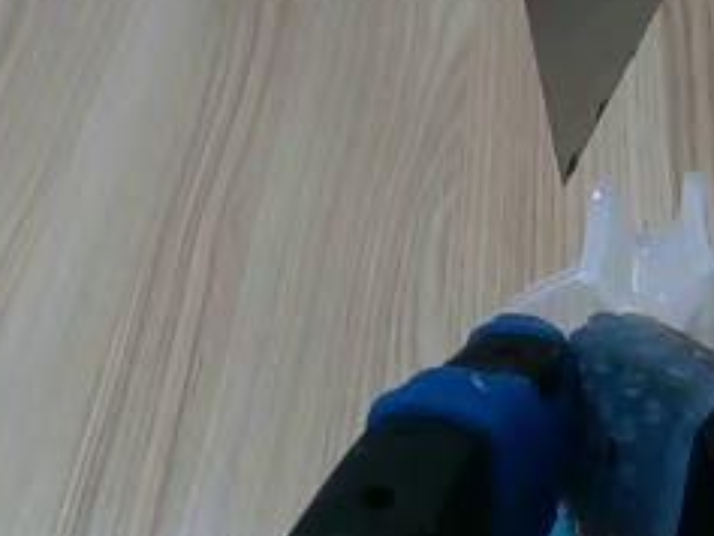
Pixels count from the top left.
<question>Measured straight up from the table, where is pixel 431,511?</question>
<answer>211mm</answer>
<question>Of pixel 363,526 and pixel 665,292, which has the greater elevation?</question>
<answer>pixel 363,526</answer>
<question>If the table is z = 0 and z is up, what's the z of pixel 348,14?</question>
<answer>0mm</answer>
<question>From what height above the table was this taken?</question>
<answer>286mm</answer>
